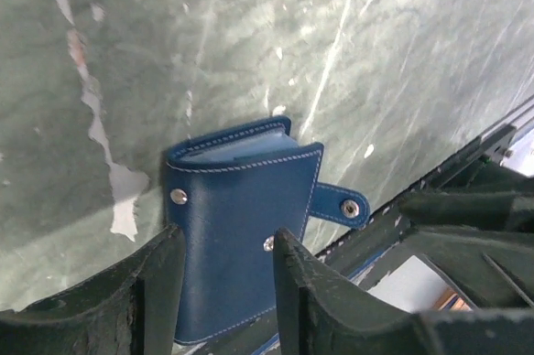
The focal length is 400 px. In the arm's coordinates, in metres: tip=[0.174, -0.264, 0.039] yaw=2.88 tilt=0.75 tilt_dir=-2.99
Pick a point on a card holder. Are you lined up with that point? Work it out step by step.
Card holder: pixel (244, 188)
Going straight down, the gripper lands at: (199, 206)
Gap right in the image ~ 0.022 m
Gap up in the image ~ 0.001 m
Image right, in the arm's axes = (cos(yaw), sin(yaw)) = (cos(2.88), sin(2.88)) = (-0.966, 0.259)
Image up, in the arm's axes = (-sin(yaw), cos(yaw)) = (-0.259, -0.966)
Move = gap right * image right + gap up * image up = 0.022 * (-0.966, 0.259) + 0.001 * (-0.259, -0.966) = (-0.022, 0.005) m
Goal = tip + move = (0.174, -0.264) + (-0.022, 0.005) = (0.152, -0.259) m
Length of the move = sqrt((-0.022)**2 + 0.005**2) = 0.023 m
Lined up (within 0.02 m)? 0.023 >= 0.02, so no
